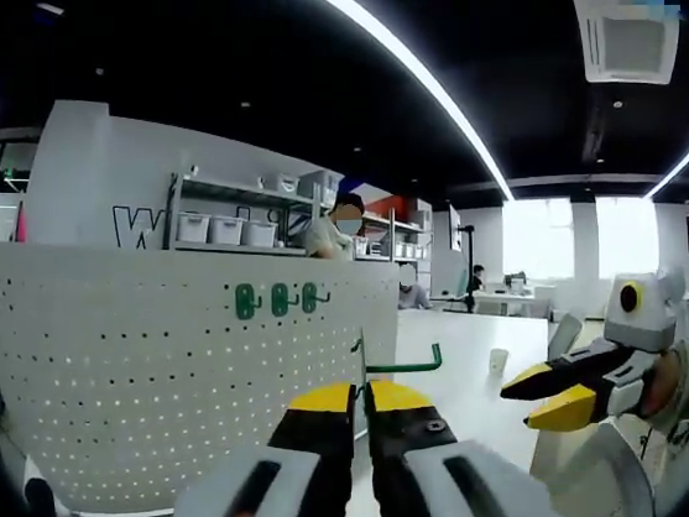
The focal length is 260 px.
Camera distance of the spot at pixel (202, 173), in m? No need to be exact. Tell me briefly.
2.4 m from the camera.

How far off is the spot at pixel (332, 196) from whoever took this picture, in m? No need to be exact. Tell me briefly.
About 3.1 m from the camera.

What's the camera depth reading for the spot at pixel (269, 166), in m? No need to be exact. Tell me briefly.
I'd say 3.1 m.

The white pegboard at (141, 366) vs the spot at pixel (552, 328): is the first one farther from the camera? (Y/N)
N

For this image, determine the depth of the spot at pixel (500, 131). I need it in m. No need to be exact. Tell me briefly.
2.8 m from the camera.

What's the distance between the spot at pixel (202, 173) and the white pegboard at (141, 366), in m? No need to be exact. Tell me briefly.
About 2.8 m, straight-line.

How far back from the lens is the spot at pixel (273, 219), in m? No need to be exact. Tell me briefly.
3.2 m, roughly.

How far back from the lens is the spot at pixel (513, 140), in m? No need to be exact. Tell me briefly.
Close to 2.9 m.

